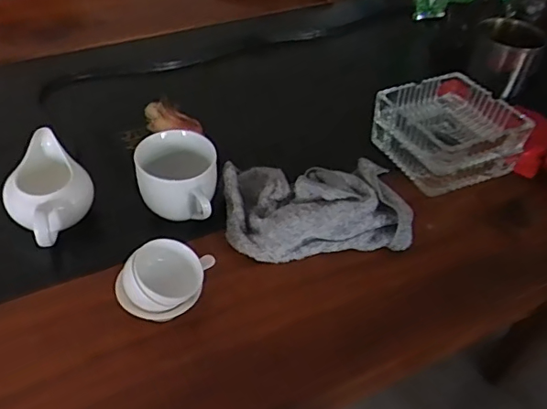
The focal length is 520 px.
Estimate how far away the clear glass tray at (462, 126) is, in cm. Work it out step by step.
Edges: (371, 125), (534, 125)
Physical size ≈ 17.9 cm
Size in the image = 534 - 371 = 163 px
Depth = focal length × physical size / size in the image = 520 × 17.9 / 163 = 57.1 cm
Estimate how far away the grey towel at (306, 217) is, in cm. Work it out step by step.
Edges: (226, 217), (413, 211)
Physical size ≈ 18.3 cm
Size in the image = √((413 - 226)² + (217 - 211)²) = 187 px
Depth = focal length × physical size / size in the image = 520 × 18.3 / 187 = 50.9 cm
